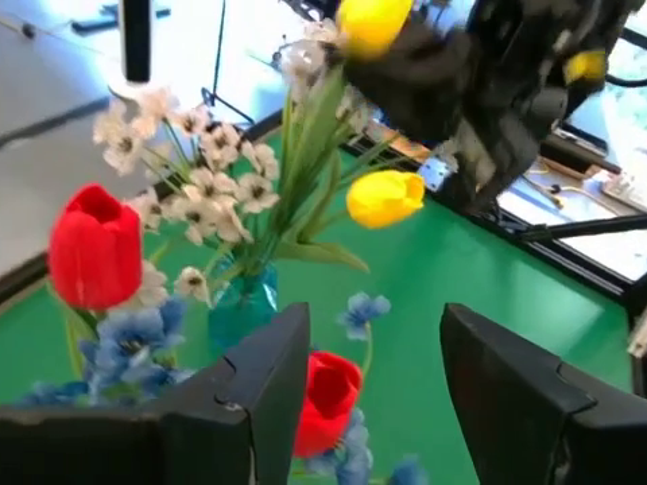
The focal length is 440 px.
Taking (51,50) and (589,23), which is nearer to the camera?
(589,23)

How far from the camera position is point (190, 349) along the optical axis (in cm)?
49.1

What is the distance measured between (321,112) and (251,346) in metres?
0.262

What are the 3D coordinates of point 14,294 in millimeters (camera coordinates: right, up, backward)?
(-338, -57, -476)

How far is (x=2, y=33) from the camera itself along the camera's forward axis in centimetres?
236.5

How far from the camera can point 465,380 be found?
0.296 feet

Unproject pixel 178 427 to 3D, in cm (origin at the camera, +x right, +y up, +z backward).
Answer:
(-1.3, -1.7, -3.9)

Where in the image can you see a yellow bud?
(386, 198)

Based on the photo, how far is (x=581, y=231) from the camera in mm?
740

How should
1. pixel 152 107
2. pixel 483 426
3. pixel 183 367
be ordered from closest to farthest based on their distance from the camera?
pixel 483 426 < pixel 152 107 < pixel 183 367

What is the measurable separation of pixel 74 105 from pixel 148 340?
2346 mm

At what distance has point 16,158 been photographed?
1.773m

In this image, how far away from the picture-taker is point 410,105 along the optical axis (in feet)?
0.931

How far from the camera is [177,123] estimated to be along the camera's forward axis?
0.263 meters

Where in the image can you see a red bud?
(328,396)

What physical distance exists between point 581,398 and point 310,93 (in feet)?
0.943

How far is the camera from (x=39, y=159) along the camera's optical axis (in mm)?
1803

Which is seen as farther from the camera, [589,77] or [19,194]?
[19,194]

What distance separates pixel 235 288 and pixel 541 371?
380 mm
